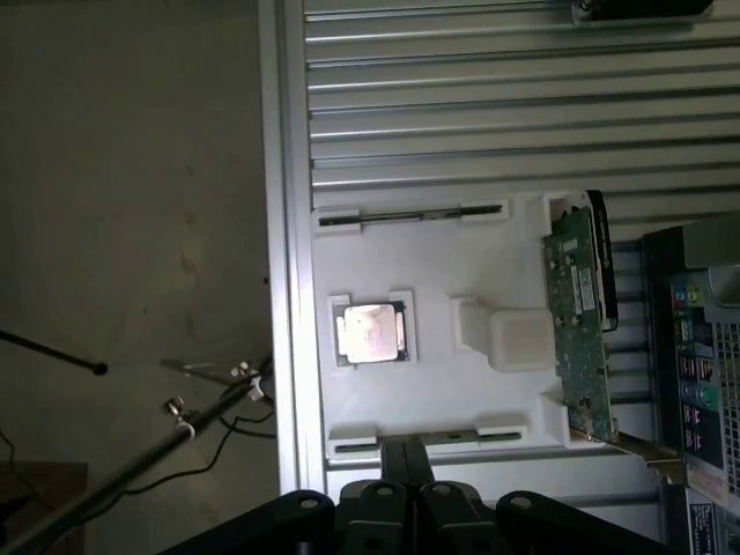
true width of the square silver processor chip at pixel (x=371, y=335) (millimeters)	49
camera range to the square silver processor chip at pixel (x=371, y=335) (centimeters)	33.3
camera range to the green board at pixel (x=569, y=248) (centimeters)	30.0
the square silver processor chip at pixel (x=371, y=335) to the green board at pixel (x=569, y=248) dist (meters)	0.148
